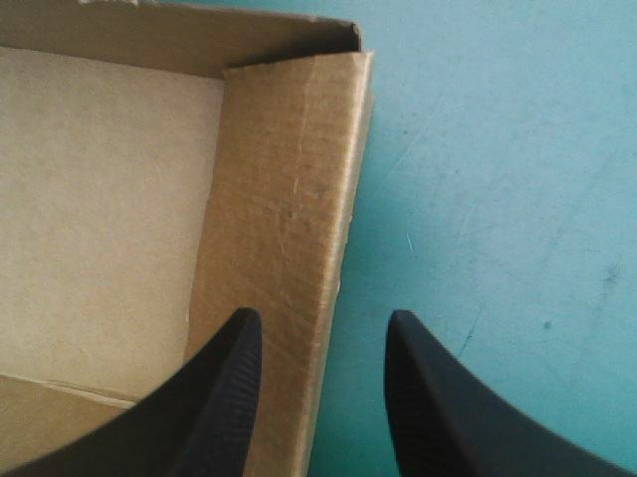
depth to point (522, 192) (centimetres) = 24
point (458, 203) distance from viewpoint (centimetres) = 24
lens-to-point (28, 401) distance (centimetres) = 25
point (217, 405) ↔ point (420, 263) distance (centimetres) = 18
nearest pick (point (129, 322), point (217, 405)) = point (217, 405)
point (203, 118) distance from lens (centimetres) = 25
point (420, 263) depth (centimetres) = 24
